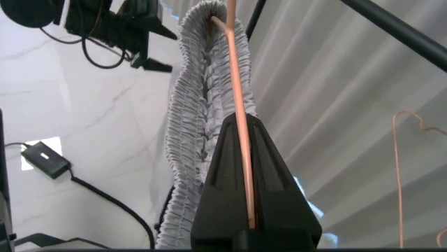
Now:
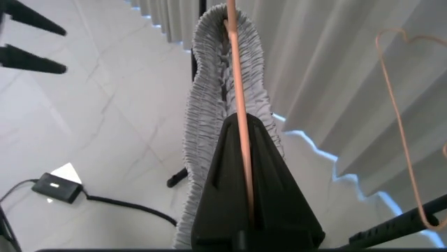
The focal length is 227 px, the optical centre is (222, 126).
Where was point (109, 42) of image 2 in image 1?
hidden
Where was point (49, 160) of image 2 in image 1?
[45, 130]
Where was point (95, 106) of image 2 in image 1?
[108, 93]
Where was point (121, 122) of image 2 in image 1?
[127, 116]
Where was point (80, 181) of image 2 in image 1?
[70, 160]
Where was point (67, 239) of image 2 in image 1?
[38, 213]
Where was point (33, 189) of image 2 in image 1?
[22, 153]
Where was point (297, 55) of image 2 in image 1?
[312, 106]
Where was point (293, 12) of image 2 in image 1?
[320, 67]
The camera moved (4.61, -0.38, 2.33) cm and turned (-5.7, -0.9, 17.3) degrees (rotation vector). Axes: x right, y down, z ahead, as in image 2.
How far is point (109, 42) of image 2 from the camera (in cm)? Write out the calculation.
Match in image 1: hidden, so can't triangulate
Estimated depth ≈ 195.5 cm
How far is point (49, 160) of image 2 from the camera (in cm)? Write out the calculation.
Match in image 1: (45, 130)
Lens distortion: small
With the camera's turn undone = (45, 130) rotated by (5.7, 0.9, -17.3) degrees = (58, 159)
Parallax in x = 58 − 49 = 9 px, too small to triangulate
Estimated depth ≈ 122.6 cm
